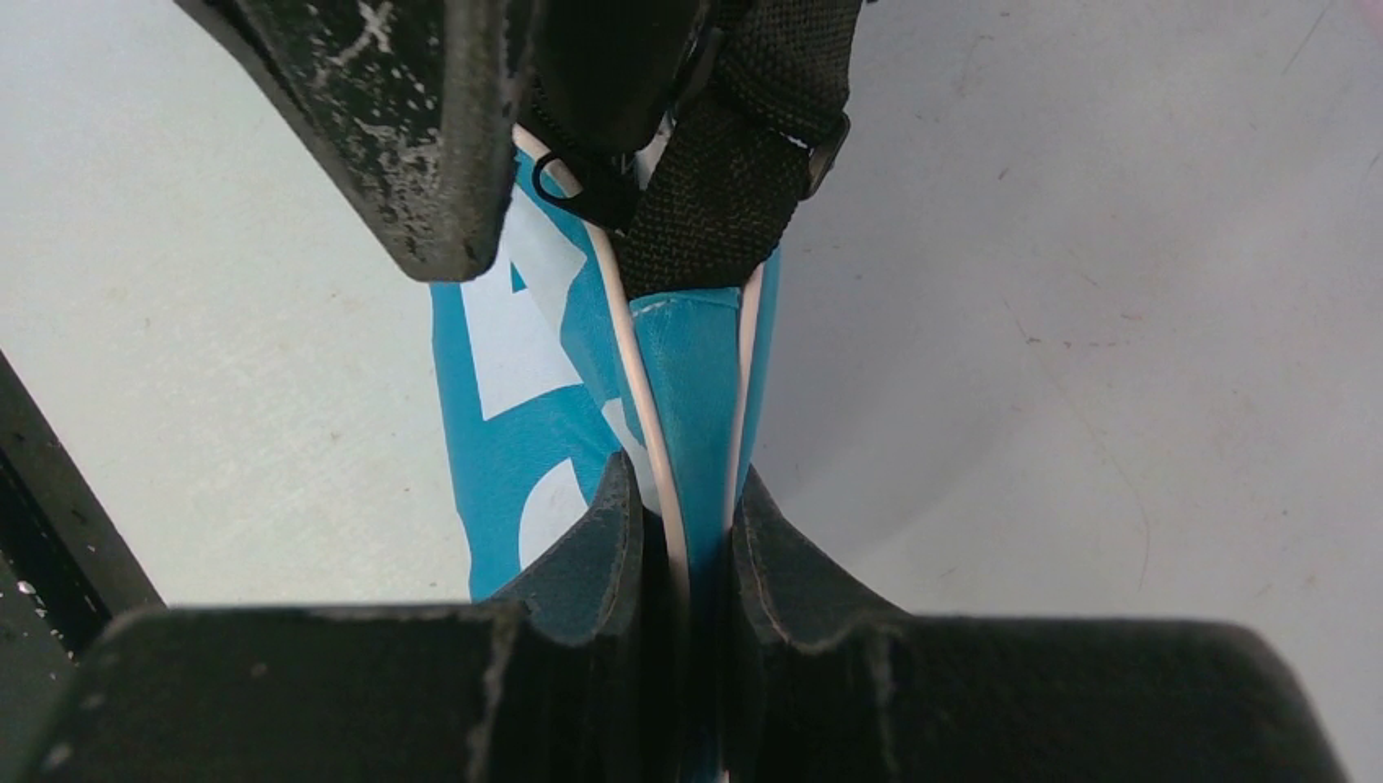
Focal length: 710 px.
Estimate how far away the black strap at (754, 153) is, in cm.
10.3
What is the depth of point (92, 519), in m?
0.28
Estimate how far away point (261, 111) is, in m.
0.30
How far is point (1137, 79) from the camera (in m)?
0.39
